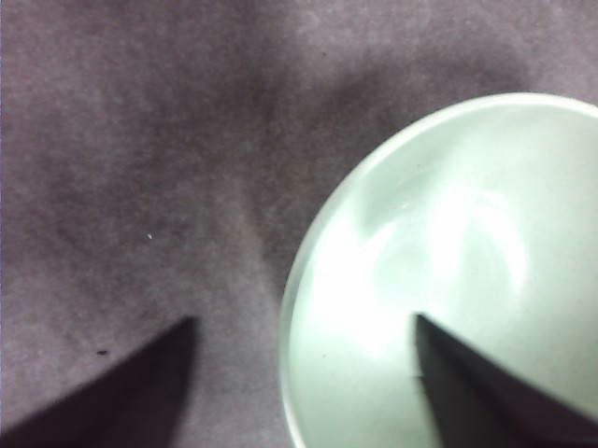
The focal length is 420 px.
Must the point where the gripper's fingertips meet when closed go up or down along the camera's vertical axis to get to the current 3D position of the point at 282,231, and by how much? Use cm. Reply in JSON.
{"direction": "up", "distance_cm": 2.7}

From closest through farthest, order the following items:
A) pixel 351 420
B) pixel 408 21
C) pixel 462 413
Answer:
pixel 462 413 → pixel 351 420 → pixel 408 21

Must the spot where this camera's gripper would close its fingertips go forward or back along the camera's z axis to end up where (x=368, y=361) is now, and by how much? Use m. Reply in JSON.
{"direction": "forward", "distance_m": 0.033}

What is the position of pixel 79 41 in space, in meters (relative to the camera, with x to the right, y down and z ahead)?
(-0.076, -0.062, 0.144)

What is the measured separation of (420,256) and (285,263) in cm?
5.1

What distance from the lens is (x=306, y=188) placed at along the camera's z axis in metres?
0.161

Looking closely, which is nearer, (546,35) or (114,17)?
(114,17)

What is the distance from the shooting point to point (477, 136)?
131 mm

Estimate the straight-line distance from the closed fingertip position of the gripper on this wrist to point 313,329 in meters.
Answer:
0.012

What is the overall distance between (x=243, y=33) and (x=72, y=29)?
0.057 m

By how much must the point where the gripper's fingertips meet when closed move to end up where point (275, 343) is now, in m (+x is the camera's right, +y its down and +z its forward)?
(-0.013, 0.017, 0.042)

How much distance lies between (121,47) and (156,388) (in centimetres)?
11.4

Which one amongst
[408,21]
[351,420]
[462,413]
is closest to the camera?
[462,413]

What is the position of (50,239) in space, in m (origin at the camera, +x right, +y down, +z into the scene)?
(-0.089, 0.005, 0.149)

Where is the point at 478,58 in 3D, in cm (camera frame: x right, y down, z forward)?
(6.7, -6.5, 16.5)

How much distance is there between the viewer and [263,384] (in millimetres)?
166

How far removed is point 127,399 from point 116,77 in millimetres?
111

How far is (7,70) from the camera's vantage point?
14.1 centimetres

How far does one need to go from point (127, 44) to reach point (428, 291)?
14.0 cm

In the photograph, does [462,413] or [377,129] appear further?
[377,129]

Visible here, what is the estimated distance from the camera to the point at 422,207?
0.156 m

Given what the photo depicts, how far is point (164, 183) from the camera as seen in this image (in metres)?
0.153

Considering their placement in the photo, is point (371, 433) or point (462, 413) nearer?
point (462, 413)

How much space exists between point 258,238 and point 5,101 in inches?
3.80

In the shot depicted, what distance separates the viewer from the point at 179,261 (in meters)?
0.156

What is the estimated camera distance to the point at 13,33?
0.460ft

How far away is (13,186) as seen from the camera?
14.5 centimetres
